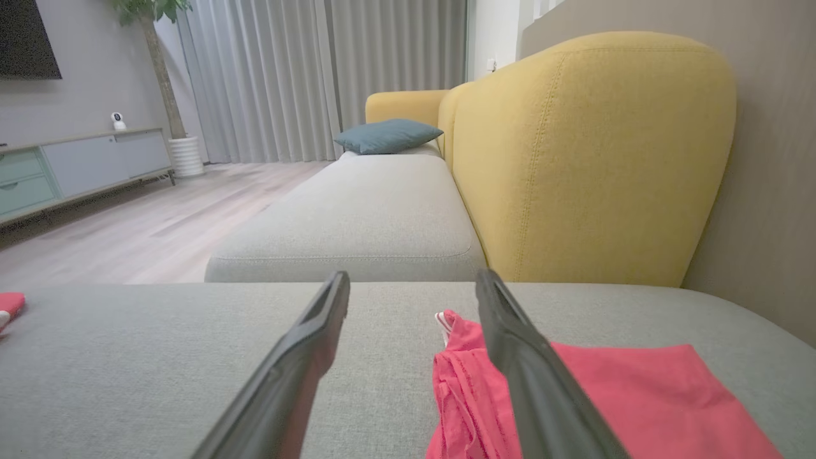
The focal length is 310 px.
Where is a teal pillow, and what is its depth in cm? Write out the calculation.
Pixel: (384, 138)
Opposite edges: (341, 145), (436, 128)
Size in the image = sqrt((436 - 341)**2 + (145 - 128)**2) = 97 px
Physical size ~ 52.9 cm
Distance from the camera = focal length * physical size / size in the image = 310 * 52.9 / 97 = 169.1 cm
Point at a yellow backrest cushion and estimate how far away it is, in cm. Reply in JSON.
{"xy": [593, 134], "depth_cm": 41.7}
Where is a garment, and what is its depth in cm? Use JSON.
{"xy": [676, 416], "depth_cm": 18.6}
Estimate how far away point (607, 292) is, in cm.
39.6
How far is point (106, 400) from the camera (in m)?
0.242
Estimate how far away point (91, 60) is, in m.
2.273
